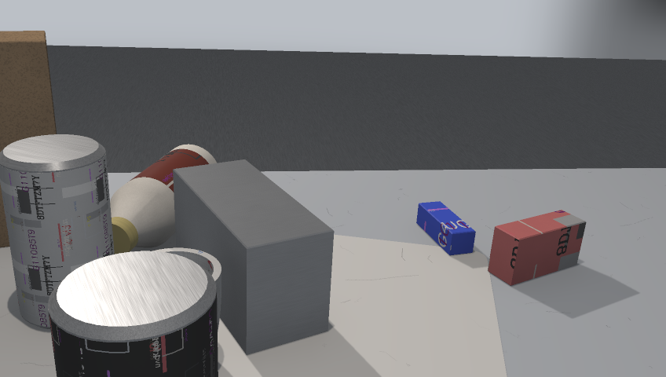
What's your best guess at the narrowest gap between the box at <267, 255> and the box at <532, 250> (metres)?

0.167

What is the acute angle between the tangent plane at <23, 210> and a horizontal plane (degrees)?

90

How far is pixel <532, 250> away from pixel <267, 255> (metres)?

0.238

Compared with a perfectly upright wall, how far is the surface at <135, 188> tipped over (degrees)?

63

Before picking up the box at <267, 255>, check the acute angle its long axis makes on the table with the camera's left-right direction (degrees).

60

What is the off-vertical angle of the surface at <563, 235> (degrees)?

0

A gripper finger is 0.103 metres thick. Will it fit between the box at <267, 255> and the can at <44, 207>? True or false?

False

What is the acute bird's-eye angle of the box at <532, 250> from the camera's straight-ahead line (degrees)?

58

